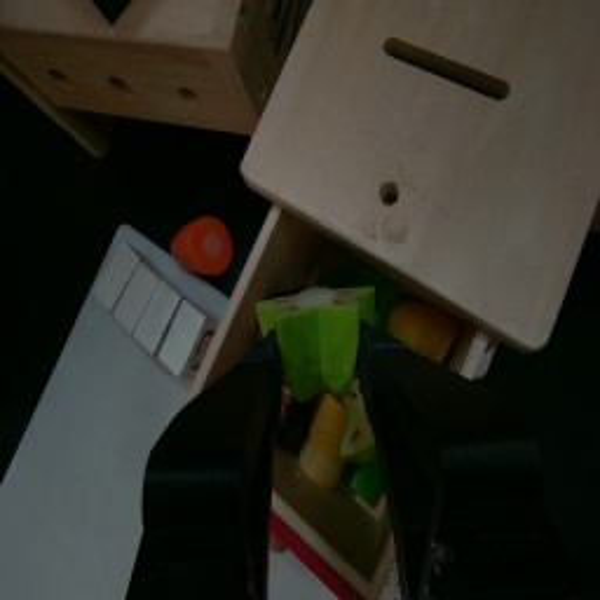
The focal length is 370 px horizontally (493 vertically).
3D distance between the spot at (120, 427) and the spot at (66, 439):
48 millimetres.
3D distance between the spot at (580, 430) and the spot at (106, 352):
325 millimetres.
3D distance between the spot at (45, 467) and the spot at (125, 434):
71 millimetres.
